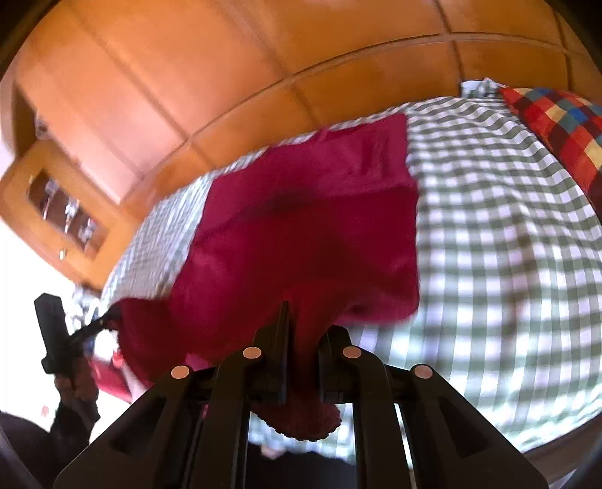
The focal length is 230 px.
If I'm looking through this camera, how far away is the point at (235, 375)? -> 6.3 cm
What distance separates the point at (430, 350) from the camera? -> 15.6 cm
So how far is the point at (319, 432) from the point at (395, 198)? -> 24.7 cm
Distance of the point at (183, 192) from camera < 30 cm? (Y/N) -> N
